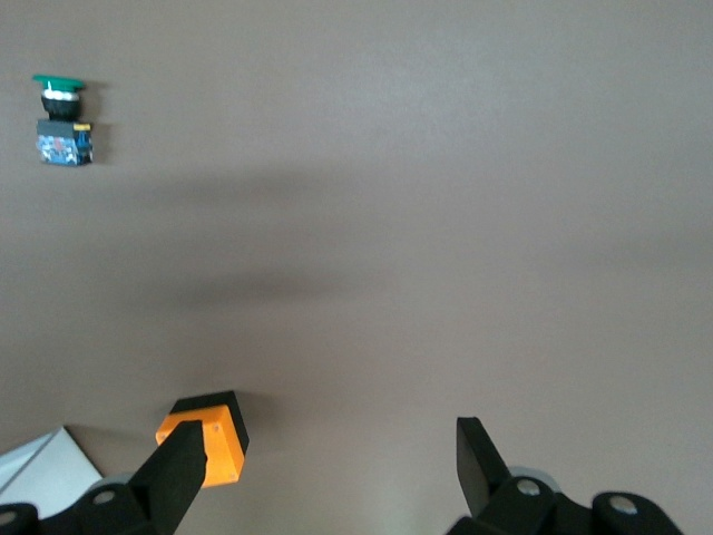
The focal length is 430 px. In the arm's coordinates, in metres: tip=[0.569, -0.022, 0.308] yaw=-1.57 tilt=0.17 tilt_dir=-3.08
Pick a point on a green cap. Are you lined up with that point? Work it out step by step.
Green cap: at (50, 83)
Going straight down, the gripper lands at: (343, 243)
Offset right in the image ≈ -0.260 m
Offset up in the image ≈ 0.159 m
Image right, in the arm's axes = (cos(yaw), sin(yaw)) = (cos(-1.57), sin(-1.57)) = (0.001, -1.000)
Image up, in the arm's axes = (-sin(yaw), cos(yaw)) = (1.000, 0.001)
Move = offset right · image right + offset up · image up = -0.260 · (0.001, -1.000) + 0.159 · (1.000, 0.001) = (0.159, 0.260) m
Goal = tip + move = (0.569, -0.022) + (0.159, 0.260) = (0.728, 0.238) m
Distance to move = √(0.159² + 0.260²) = 0.305 m
Lined up (within 0.02 m)? 0.305 ≥ 0.02, so no
